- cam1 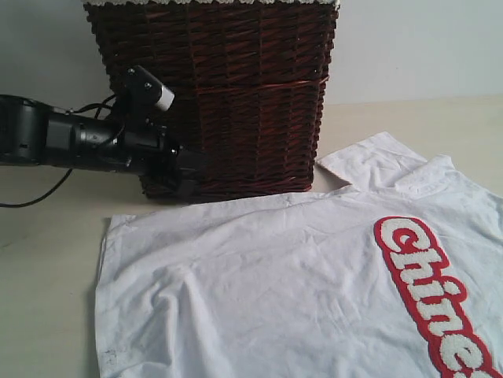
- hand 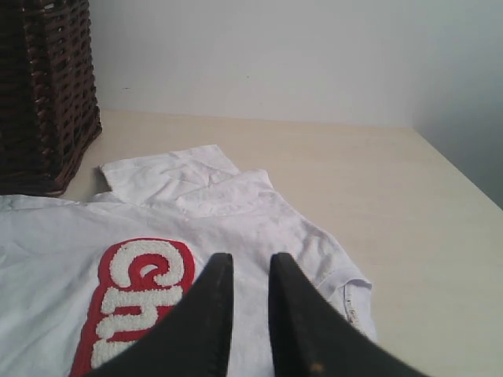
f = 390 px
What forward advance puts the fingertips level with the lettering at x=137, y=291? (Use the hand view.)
16.4 cm
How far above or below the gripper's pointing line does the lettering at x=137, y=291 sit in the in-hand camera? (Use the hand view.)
down: 13.0 cm
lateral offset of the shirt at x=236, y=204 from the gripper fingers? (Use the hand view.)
left: 1.2 cm
